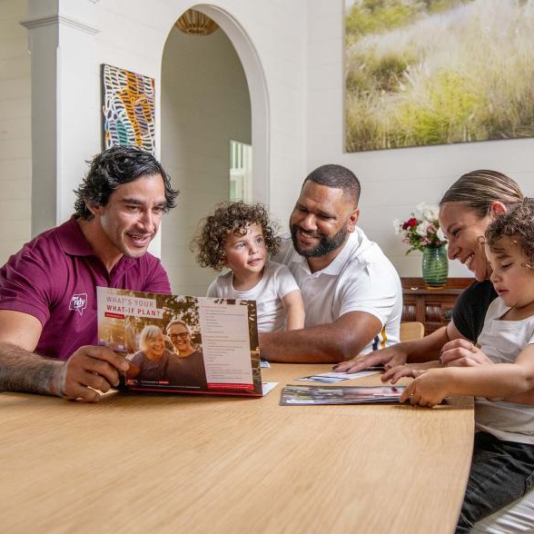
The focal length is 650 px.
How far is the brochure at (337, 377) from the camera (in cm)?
179.0
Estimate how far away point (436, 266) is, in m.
4.348
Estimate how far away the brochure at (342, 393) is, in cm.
149.6
